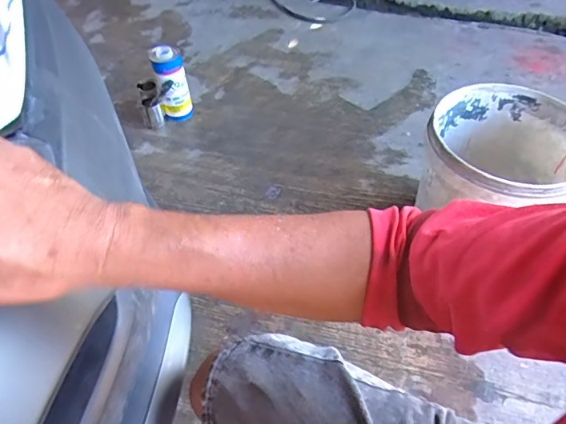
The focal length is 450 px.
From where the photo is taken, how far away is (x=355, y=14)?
1716mm

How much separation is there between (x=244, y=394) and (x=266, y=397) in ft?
0.096

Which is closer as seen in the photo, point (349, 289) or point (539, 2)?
point (349, 289)

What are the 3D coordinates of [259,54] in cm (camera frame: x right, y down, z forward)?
(-8.1, -55.2, 157.0)

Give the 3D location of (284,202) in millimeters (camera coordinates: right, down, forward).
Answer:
(4, -25, 1136)

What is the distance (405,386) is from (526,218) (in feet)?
2.196

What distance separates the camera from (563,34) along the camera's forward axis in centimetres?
173.9

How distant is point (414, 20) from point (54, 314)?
1717mm

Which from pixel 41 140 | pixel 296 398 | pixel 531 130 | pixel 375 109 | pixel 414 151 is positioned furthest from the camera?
pixel 375 109

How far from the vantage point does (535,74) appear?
1493 millimetres

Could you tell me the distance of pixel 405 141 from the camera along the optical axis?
1283 millimetres

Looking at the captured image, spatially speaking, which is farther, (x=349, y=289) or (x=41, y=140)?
(x=41, y=140)

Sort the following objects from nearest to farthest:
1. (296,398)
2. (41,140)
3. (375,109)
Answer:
(41,140), (296,398), (375,109)

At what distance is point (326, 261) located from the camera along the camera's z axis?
0.324 meters

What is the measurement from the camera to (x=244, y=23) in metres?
1.673

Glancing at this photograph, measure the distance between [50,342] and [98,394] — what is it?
0.083 m

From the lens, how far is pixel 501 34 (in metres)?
1.645

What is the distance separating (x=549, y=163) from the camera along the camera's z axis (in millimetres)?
956

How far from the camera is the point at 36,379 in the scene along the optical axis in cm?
33.5

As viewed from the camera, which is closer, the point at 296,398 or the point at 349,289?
the point at 349,289

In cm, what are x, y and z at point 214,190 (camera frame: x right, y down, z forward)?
(-17.5, -5.7, 115.8)

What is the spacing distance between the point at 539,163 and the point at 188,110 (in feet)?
3.141

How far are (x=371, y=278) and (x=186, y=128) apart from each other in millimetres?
1109
